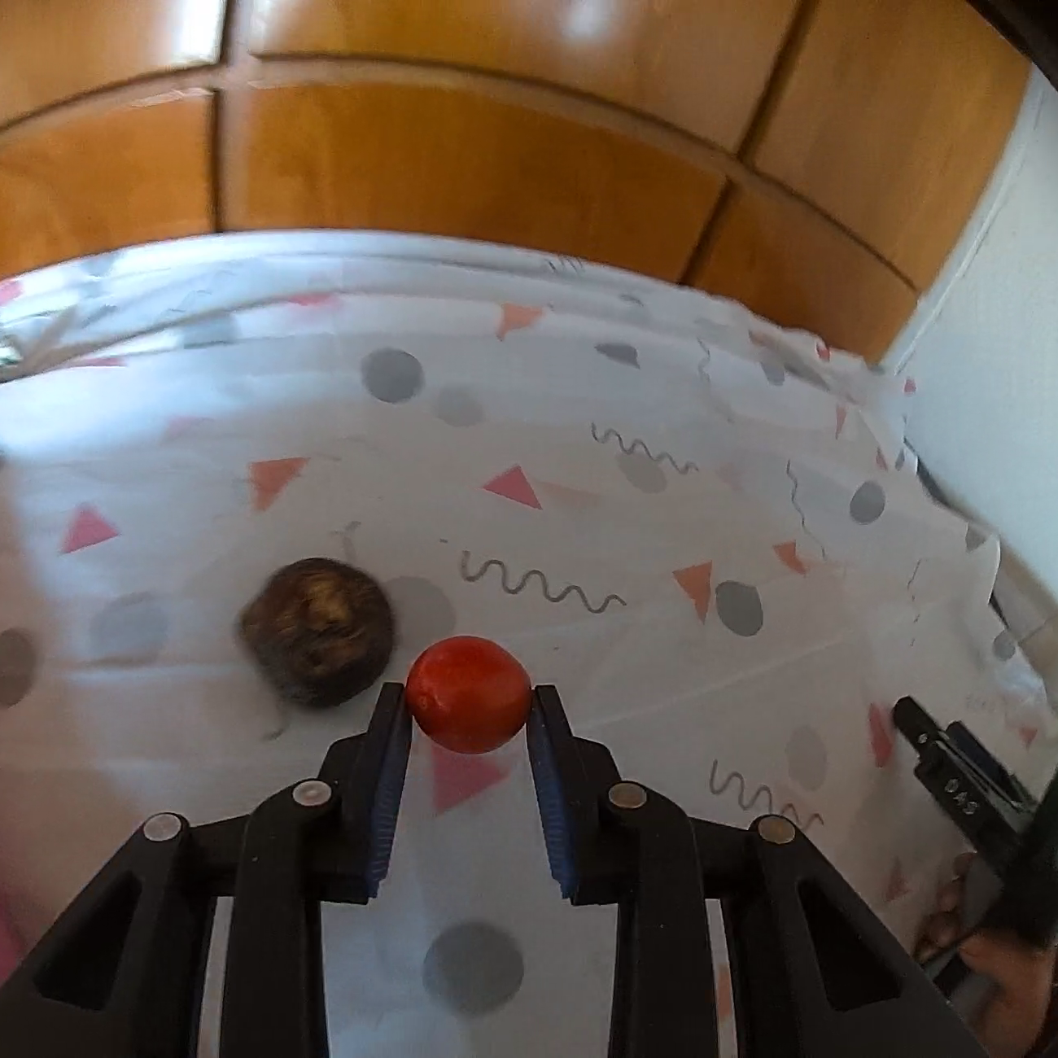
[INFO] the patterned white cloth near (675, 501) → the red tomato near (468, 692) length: 185 mm
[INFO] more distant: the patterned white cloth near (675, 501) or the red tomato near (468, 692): the patterned white cloth
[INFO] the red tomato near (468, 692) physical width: 27 mm
